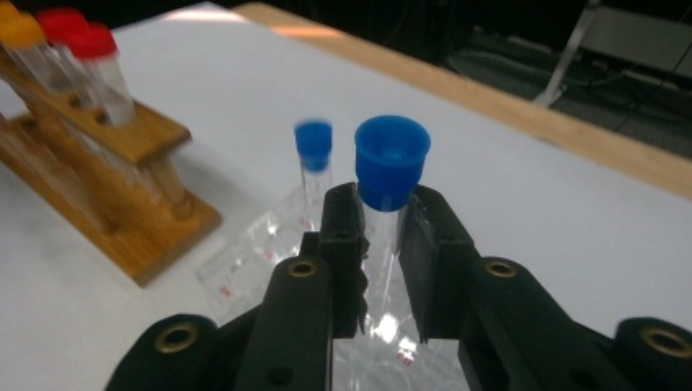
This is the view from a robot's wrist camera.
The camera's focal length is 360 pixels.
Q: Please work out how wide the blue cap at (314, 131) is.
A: The blue cap at (314, 131) is roughly 1.4 cm across.
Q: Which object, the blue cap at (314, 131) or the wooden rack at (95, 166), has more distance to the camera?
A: Depth comparison of the blue cap at (314, 131) and the wooden rack at (95, 166): the farther is the wooden rack.
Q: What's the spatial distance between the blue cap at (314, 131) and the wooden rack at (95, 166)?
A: The distance separating the blue cap at (314, 131) and the wooden rack at (95, 166) is roughly 22.8 cm.
